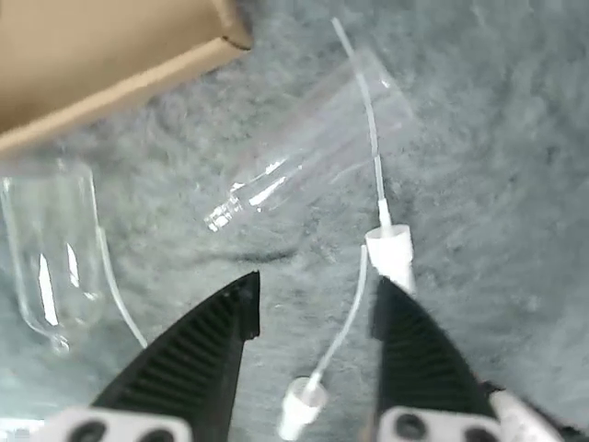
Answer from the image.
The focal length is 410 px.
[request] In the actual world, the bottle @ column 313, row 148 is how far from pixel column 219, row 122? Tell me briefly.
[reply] Roughly 5.3 cm in a straight line.
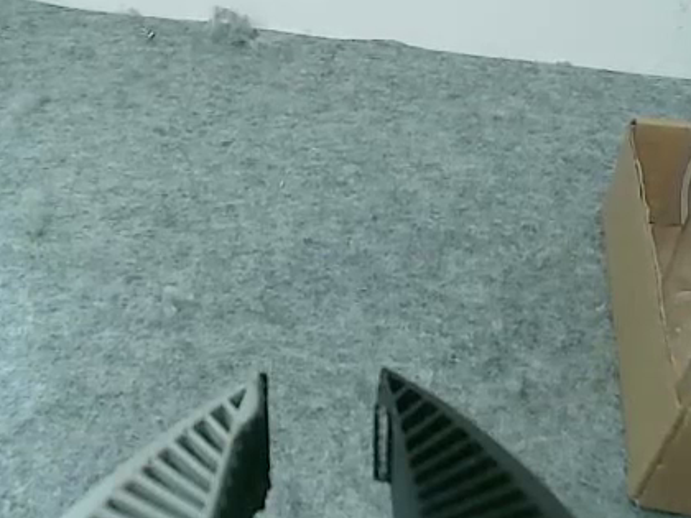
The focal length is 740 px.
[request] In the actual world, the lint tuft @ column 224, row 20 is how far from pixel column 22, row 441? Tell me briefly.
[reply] Roughly 31.8 cm in a straight line.
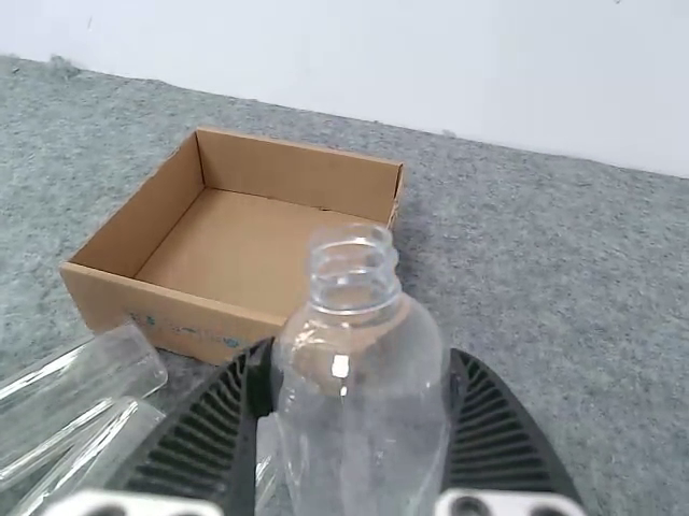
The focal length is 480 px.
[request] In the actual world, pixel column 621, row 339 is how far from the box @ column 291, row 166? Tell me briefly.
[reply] Roughly 25.7 cm in a straight line.
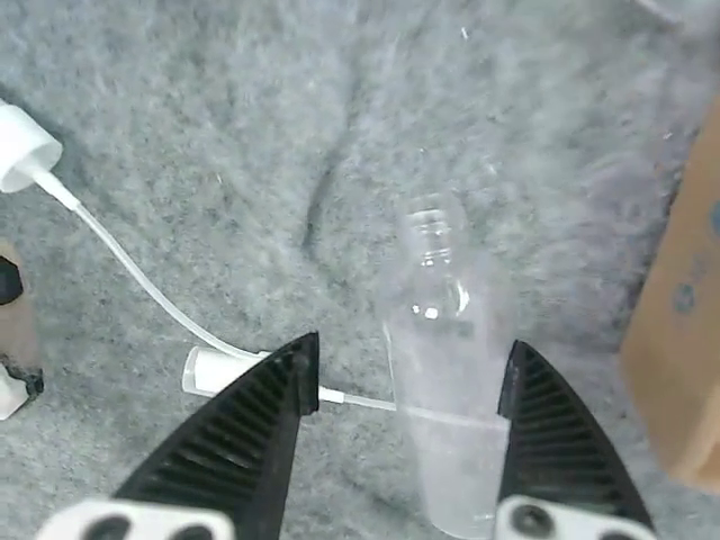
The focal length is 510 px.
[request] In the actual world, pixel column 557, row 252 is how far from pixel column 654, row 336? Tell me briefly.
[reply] Roughly 3.9 cm in a straight line.
